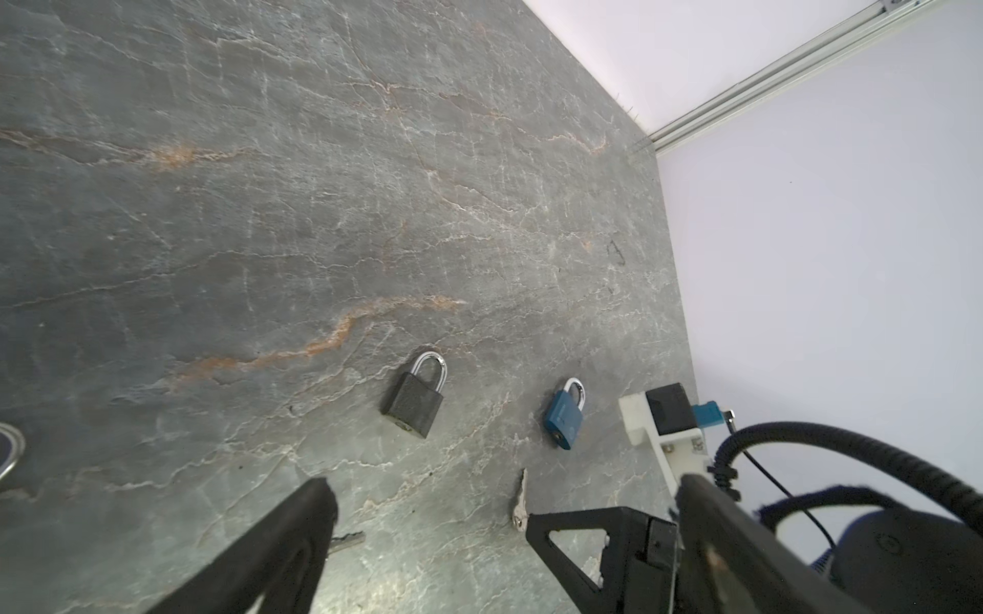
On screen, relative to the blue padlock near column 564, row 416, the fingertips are lower.
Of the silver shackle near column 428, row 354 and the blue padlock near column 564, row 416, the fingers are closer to the silver shackle.
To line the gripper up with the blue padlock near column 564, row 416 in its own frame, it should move 2.5 in to the right and 5.5 in down.
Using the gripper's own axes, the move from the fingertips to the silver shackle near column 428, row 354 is 1.8 in to the left, 2.0 in down and 5.4 in forward.
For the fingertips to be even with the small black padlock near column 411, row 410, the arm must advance 4.1 in.
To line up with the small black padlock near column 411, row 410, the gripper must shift left.
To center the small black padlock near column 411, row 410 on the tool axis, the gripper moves 2.0 in to the left and 2.6 in down.
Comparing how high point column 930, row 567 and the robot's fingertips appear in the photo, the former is lower.
